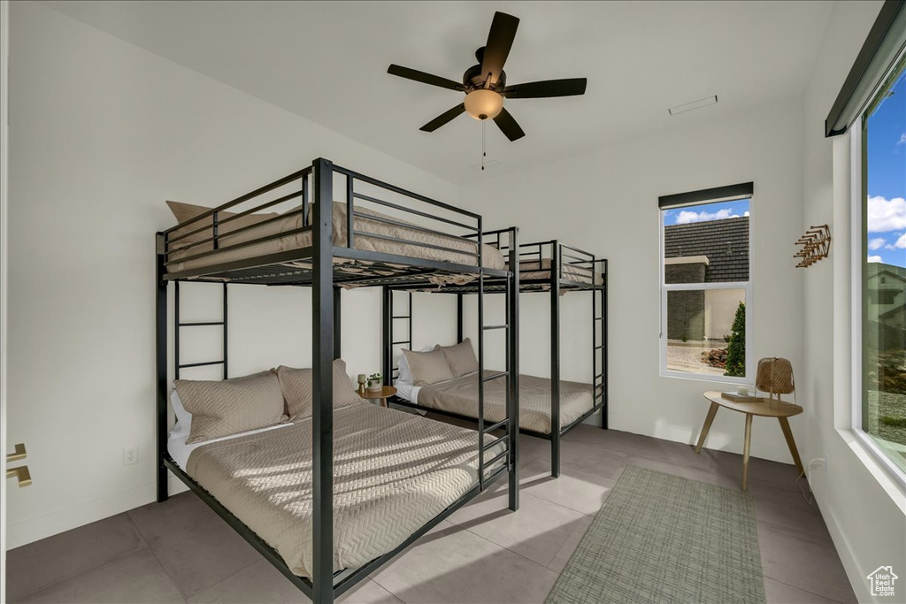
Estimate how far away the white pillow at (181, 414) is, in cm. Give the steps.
Opposite edges: (175, 388), (181, 433)
Real span ≈ 29.9 cm
Span in the image = √((181 − 175)² + (433 − 388)²) = 45 px
Focal length ≈ 370 px
Distance from the camera = focal length × real span ÷ span in the image = 370 × 29.9 ÷ 45 = 245.8 cm
